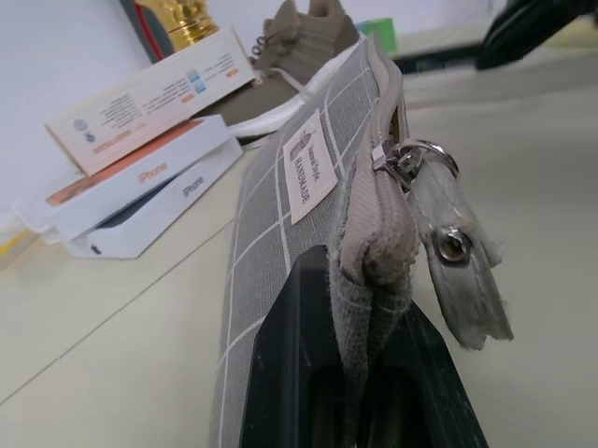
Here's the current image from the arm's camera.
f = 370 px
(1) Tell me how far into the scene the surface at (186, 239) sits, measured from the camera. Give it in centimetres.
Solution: 29.1 centimetres
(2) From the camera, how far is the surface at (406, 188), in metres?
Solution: 0.072 metres
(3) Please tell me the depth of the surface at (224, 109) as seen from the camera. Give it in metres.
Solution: 0.417 metres
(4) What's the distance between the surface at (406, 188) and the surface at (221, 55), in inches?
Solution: 15.1 inches
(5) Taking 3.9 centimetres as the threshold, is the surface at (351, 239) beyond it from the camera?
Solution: yes
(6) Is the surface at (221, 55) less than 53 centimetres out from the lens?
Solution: yes
